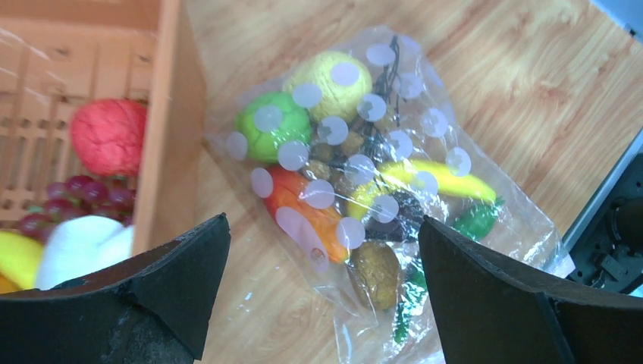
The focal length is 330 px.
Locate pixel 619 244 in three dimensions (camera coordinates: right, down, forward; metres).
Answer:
(0.332, 0.067, 0.368)

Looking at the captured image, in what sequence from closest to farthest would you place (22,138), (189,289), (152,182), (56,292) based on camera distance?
(56,292) → (189,289) → (152,182) → (22,138)

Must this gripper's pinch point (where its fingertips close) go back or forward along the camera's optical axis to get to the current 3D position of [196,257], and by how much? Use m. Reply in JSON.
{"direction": "back", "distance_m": 0.040}

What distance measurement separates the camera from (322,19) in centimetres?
39.0

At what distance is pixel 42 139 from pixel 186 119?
0.566 ft

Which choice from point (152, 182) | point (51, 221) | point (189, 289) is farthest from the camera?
point (51, 221)

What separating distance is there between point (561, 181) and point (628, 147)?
0.368ft

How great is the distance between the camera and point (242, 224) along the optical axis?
33.1cm

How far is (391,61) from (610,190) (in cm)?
32.1

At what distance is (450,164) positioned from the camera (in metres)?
0.284

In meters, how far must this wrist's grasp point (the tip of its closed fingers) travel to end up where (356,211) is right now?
0.121

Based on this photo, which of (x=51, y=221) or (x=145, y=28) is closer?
(x=51, y=221)

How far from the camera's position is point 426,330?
328 mm

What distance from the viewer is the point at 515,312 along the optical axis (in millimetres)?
75

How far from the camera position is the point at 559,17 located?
0.434m

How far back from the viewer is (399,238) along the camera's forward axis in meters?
0.269

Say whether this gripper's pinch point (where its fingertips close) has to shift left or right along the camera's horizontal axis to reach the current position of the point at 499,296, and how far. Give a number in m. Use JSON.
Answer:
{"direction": "right", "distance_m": 0.044}

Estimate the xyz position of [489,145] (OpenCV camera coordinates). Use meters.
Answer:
(0.191, -0.046, 0.383)

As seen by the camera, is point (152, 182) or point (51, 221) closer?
point (152, 182)

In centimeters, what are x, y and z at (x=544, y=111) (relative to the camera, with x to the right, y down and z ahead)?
(26.9, -9.1, 40.2)

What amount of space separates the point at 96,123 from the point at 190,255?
0.702 feet

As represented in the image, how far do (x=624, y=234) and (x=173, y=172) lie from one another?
1.513 feet

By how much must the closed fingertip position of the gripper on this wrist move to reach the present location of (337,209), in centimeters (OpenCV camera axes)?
(0.9, 0.3, 12.0)

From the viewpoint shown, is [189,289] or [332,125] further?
[332,125]

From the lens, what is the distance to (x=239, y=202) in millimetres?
335

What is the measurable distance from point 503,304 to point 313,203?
20.0 cm

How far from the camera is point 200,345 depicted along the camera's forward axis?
0.115m
